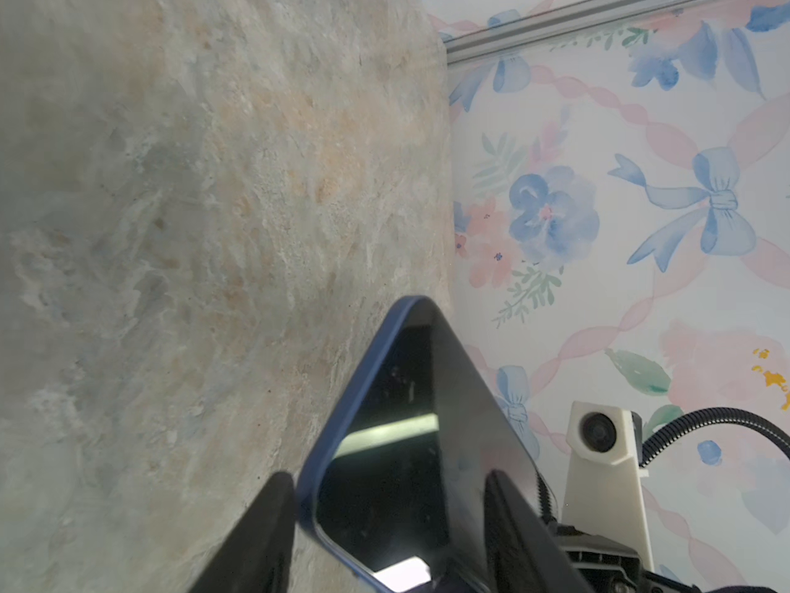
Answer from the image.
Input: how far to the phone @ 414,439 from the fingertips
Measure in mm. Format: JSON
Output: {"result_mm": 33}
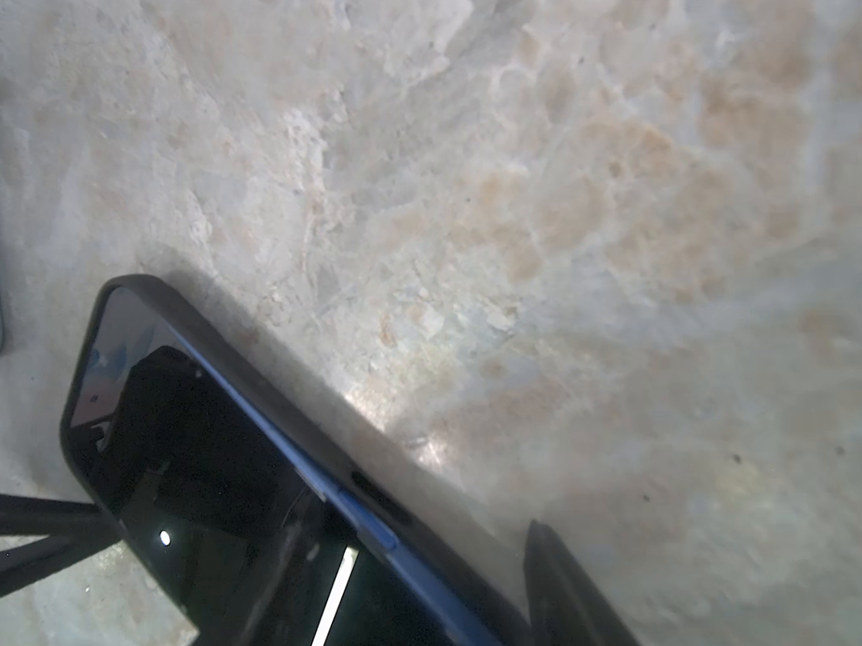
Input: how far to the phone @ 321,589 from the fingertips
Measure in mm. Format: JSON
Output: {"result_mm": 27}
